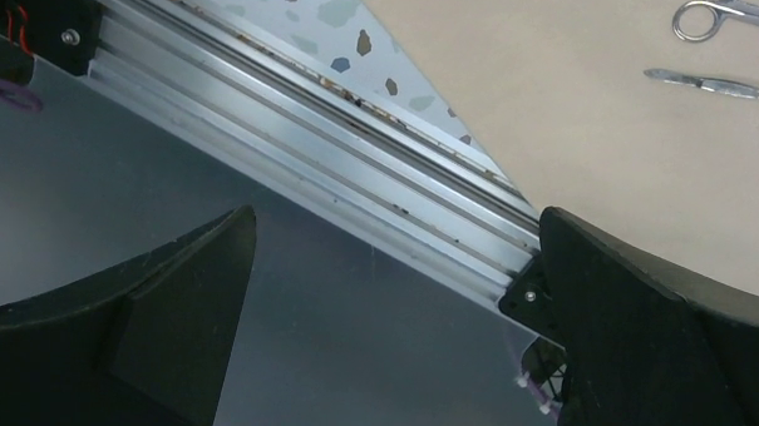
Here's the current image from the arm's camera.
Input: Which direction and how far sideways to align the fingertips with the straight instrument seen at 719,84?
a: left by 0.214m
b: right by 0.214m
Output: b
